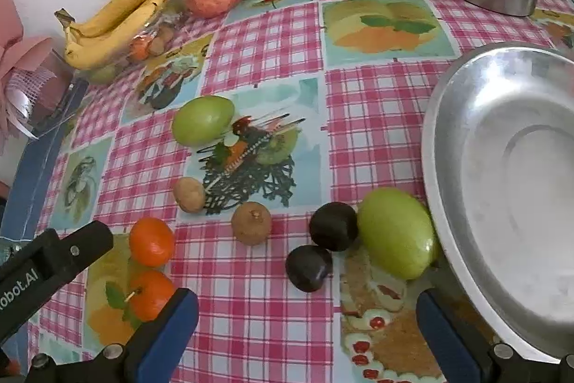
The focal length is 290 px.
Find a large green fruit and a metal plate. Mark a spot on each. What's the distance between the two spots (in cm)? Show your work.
Large green fruit: at (396, 231), depth ≈ 13.4 cm
Metal plate: at (532, 151), depth ≈ 15.6 cm
Offset across the image ≈ 13.0 cm
Depth offset = 15.6 - 13.4 = 2.2 cm
Straight-line distance = √(offset across the image² + depth offset²) = √(13.0² + 2.2²) = 13.2 cm
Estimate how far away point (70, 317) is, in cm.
21.3
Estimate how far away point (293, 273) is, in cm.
15.9
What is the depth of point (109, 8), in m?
0.257
